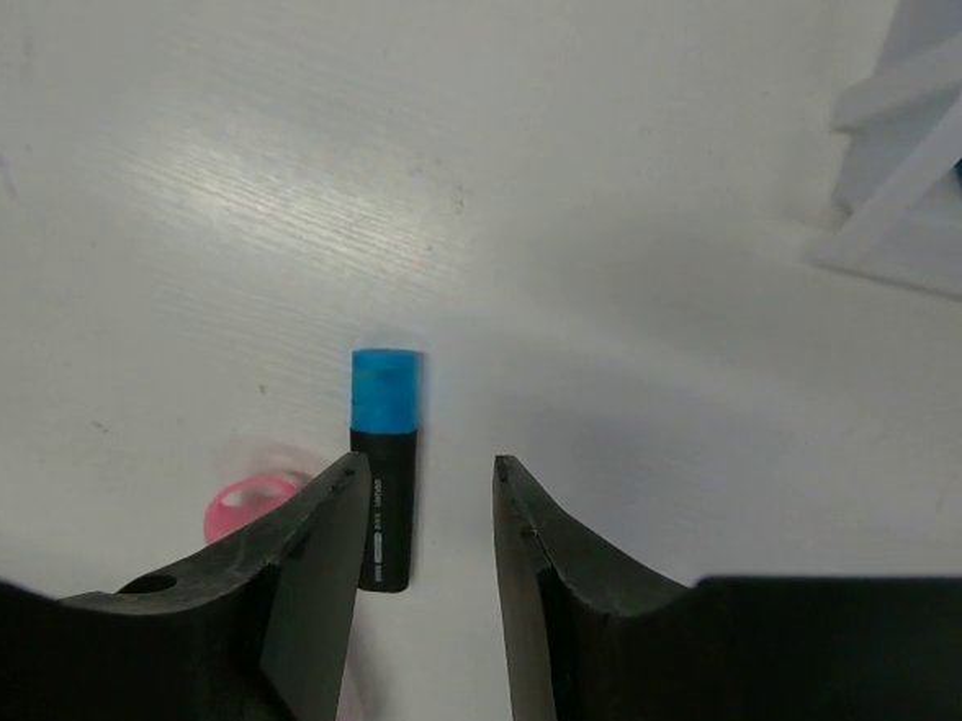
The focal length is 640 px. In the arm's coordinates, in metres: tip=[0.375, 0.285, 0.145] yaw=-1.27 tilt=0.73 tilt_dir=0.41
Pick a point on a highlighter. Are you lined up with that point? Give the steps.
Highlighter: at (385, 375)
Where the gripper would land, going straight down: (467, 391)
Offset right in the image: about -0.032 m
Offset up in the image: about 0.009 m
Image right, in the arm's axes = (cos(yaw), sin(yaw)) = (cos(-1.27), sin(-1.27)) = (0.296, -0.955)
Image up, in the arm's axes = (-sin(yaw), cos(yaw)) = (0.955, 0.296)
Move = offset right * image right + offset up * image up = -0.032 * (0.296, -0.955) + 0.009 * (0.955, 0.296) = (-0.001, 0.033) m
Target = tip + move = (0.375, 0.285) + (-0.001, 0.033) = (0.374, 0.318) m
Distance to move = sqrt((-0.001)^2 + 0.033^2) = 0.033 m
Lined up (within 0.02 m)? 0.033 >= 0.02, so no
